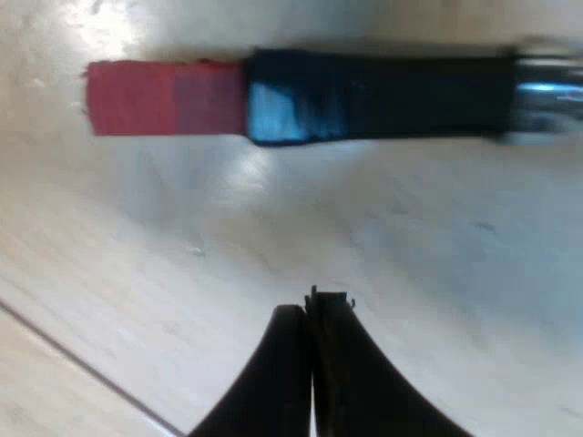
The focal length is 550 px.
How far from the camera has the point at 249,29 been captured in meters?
0.165

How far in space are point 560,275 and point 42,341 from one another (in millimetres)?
188

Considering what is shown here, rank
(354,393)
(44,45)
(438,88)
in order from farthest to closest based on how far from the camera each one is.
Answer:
(44,45), (438,88), (354,393)

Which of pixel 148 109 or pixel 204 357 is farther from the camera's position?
pixel 204 357

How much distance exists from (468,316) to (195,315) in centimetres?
9.5

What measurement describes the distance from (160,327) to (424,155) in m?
0.113

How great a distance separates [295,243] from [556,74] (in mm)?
91

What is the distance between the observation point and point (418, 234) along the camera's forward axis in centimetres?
17.5

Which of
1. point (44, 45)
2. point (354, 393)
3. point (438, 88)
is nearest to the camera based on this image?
point (354, 393)

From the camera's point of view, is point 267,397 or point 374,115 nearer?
point 267,397

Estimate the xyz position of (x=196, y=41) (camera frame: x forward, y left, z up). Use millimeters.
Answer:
(170, 31, 57)

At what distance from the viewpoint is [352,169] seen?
0.173 m

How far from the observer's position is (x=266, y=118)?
148 millimetres

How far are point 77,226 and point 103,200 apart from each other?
0.049 feet

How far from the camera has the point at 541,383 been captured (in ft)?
0.603

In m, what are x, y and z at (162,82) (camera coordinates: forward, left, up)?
(0.151, 0.037, 0.040)

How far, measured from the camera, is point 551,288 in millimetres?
173

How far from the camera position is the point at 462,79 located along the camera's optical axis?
0.143 meters

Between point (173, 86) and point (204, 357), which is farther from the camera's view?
point (204, 357)

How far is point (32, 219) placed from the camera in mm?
203

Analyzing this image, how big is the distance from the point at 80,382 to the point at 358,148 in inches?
5.66

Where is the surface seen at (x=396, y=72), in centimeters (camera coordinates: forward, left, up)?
(14.2, -2.5, 4.0)

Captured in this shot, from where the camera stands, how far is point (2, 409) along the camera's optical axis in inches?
9.18
